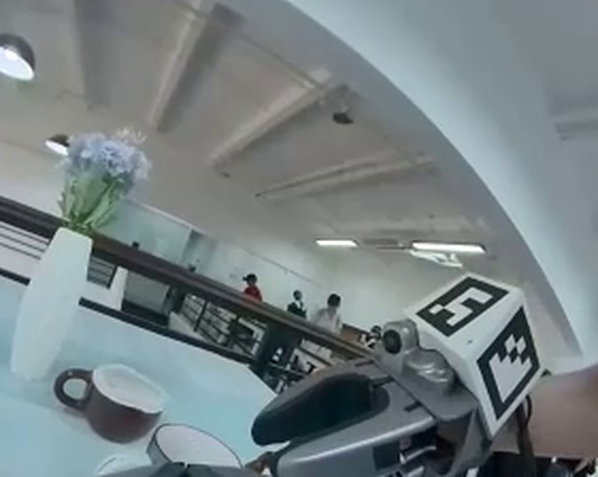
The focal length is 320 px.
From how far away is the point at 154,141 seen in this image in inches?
197.74

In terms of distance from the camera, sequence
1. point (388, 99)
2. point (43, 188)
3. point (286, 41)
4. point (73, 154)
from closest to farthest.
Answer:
point (73, 154) < point (286, 41) < point (388, 99) < point (43, 188)

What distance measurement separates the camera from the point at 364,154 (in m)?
4.608

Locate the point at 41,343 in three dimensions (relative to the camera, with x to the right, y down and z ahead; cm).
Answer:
(-32.1, 12.6, 30.3)

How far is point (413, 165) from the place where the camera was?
430.8 cm

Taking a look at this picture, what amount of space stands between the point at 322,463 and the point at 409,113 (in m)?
1.847

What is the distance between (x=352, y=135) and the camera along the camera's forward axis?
14.137 ft

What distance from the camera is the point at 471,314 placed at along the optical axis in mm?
214

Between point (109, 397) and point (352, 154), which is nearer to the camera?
point (109, 397)

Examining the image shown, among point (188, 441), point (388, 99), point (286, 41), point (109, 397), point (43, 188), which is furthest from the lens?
point (43, 188)

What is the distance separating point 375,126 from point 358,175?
0.966 m

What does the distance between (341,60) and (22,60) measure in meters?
2.382

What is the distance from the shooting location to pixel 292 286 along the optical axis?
570.1 cm

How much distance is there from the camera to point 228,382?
76.0cm

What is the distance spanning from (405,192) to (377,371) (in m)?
4.956

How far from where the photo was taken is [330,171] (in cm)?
514.5

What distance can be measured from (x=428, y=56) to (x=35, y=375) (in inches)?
87.16

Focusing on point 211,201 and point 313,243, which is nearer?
point 211,201

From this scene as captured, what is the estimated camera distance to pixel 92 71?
13.085 feet

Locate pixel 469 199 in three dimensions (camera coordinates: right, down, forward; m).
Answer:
(1.152, -0.286, 2.254)

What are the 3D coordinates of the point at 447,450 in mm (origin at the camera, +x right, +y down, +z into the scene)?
(110, 134, 194)

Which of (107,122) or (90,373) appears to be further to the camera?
(107,122)

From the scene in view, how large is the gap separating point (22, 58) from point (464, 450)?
125.67 inches
